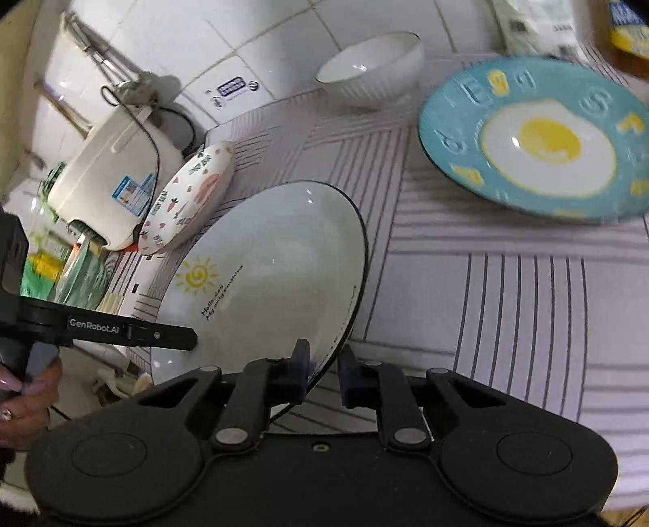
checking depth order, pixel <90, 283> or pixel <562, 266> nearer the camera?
Pixel <562, 266>.

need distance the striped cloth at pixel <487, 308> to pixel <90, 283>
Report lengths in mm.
620 mm.

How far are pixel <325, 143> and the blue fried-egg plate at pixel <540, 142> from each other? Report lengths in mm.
214 mm.

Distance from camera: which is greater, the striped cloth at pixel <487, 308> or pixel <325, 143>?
Pixel <325, 143>.

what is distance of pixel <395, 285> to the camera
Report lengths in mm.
182 mm.

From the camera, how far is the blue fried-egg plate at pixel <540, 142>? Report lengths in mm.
164 mm.

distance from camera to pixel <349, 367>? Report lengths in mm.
102 mm.

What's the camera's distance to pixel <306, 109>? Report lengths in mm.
368 mm.

